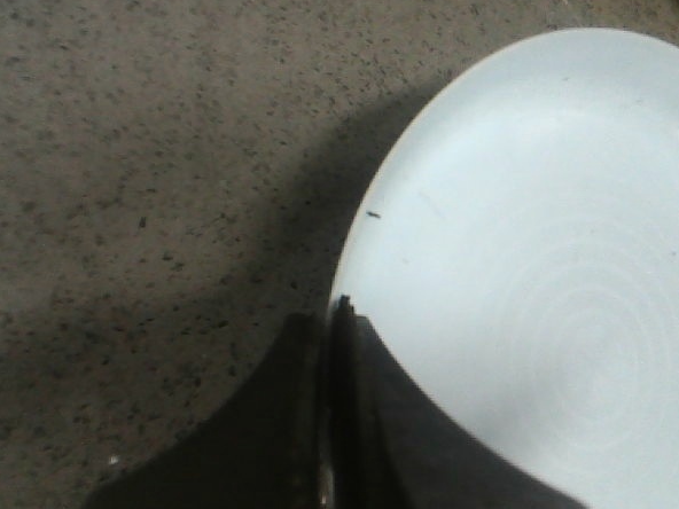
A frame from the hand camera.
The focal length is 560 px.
I'd like the distance from the camera to the spot at (627, 224). Answer in centimeters.
=> 18.9 centimeters.
Tell me the depth offset from the spot at (478, 445) to the spot at (223, 143). Answer in centimeters.
=> 11.5 centimeters.
How far back from the lens is the spot at (208, 466)? Answer in centimeters.
=> 6.6 centimeters.
